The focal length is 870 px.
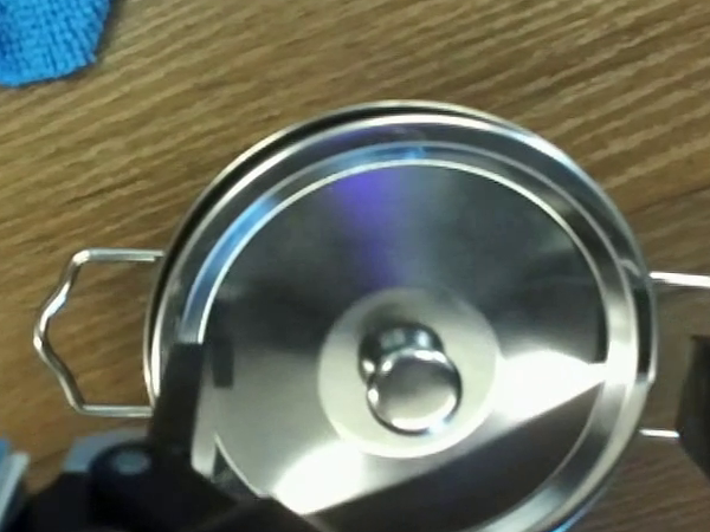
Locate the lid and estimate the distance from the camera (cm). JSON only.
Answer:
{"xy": [406, 304], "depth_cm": 17.1}

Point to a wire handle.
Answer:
(688, 281)

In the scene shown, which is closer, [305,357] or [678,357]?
[305,357]

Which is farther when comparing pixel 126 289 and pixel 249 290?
pixel 126 289

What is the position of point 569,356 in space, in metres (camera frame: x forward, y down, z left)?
(0.176, 0.018, -0.043)

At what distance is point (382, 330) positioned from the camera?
0.171 meters

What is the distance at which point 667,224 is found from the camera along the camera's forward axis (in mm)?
195

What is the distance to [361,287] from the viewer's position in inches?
6.69

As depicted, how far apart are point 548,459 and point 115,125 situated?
11.6 cm

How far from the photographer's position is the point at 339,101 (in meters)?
0.186

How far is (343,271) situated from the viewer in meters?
0.169

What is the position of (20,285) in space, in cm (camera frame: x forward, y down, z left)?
(19.2, 0.4, 7.5)

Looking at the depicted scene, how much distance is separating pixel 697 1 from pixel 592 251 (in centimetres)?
5.9

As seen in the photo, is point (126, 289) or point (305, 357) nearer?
point (305, 357)

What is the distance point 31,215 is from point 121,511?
104 mm

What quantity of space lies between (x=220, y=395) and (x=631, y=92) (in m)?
0.107

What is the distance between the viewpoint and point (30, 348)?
195mm

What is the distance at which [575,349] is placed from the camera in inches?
6.93

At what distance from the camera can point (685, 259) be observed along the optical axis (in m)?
0.197
